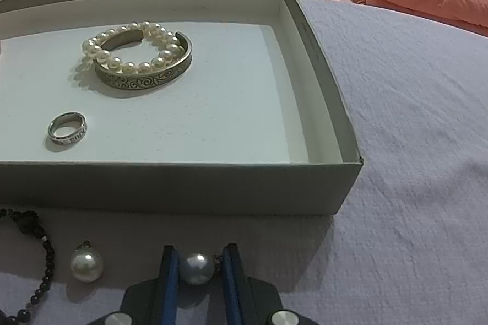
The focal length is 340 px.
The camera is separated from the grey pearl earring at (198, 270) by 12.0 centimeters.
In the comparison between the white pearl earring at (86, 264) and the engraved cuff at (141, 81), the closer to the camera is the white pearl earring.
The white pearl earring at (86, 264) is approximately 1.4 centimeters in width.
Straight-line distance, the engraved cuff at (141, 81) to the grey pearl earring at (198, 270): 12.2 centimeters.
